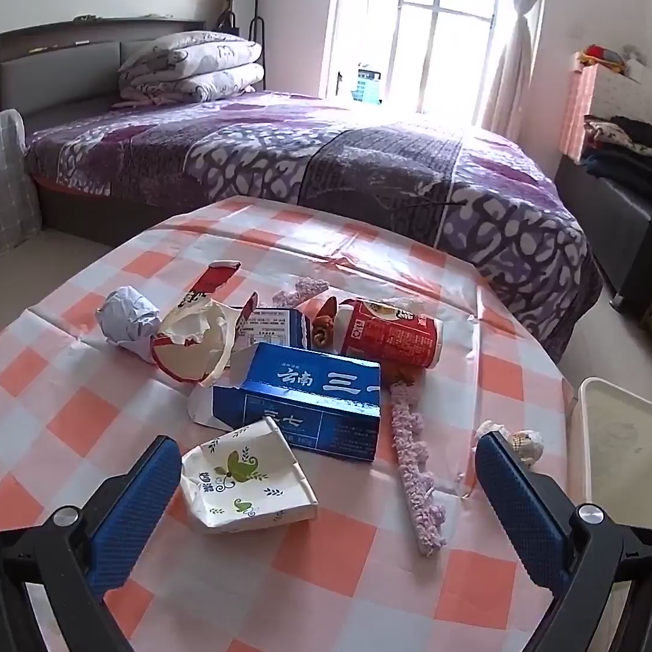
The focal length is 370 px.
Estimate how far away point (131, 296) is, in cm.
31.1
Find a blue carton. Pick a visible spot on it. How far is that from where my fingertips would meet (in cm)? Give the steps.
Where the fingertips would meet: at (328, 433), depth ≈ 13.1 cm
Blue carton: at (321, 399), depth ≈ 26.7 cm
Ahead = object depth - fingertip depth = 26.7 - 13.1 = 13.6 cm
Right of the fingertips ≈ -0.5 cm
Down from the fingertips ≈ 1.0 cm
Straight-line distance = √(ahead² + right² + down²) = √(13.6² + (-0.5)² + 1.0²) = 13.6 cm
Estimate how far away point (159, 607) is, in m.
0.16
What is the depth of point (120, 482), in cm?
7.8
